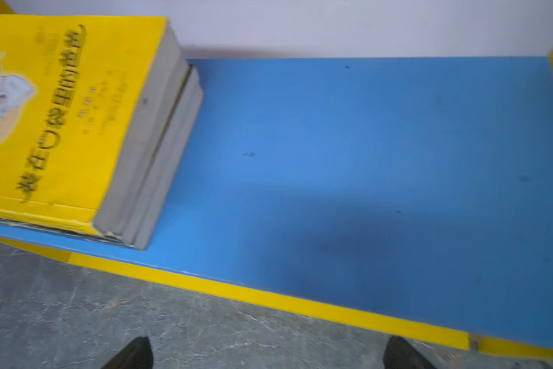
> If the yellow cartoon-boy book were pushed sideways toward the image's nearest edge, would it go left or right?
Left
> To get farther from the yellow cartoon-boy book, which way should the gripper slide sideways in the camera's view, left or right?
Right
